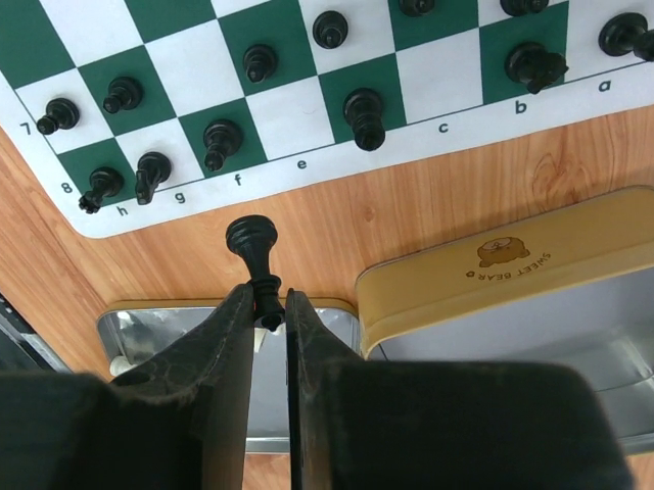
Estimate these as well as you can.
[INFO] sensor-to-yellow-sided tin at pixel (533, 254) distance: 241 mm.
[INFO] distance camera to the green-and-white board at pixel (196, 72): 206 mm.
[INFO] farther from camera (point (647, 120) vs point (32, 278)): Point (32, 278).
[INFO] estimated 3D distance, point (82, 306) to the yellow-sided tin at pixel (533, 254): 291 mm.
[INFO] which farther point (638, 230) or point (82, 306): Point (82, 306).
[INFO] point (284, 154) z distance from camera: 233 mm.
